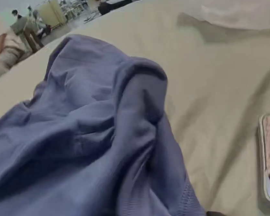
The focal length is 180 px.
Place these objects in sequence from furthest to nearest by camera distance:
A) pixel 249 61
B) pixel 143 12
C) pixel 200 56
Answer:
pixel 143 12 > pixel 200 56 > pixel 249 61

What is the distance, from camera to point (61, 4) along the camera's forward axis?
18.637ft

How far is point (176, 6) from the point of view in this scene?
1.383 ft

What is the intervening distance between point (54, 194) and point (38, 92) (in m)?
0.208

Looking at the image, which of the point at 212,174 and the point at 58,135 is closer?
the point at 212,174

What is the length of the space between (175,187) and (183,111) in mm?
65

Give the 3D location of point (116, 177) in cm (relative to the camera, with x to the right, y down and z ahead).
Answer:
(-1.2, 4.0, 10.3)

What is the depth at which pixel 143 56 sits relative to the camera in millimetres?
240

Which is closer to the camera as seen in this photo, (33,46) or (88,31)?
(88,31)

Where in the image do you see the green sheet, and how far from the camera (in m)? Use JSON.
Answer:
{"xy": [222, 89], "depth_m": 0.147}

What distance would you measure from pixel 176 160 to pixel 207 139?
2.7cm

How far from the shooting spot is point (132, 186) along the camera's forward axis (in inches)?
3.95

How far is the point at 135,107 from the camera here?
12.5 cm

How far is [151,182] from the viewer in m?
0.108

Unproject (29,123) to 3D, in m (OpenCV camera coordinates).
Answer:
(-0.145, 0.016, 0.228)

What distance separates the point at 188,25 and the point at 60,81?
0.733ft

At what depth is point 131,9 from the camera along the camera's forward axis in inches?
22.03

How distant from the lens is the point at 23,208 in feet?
0.437
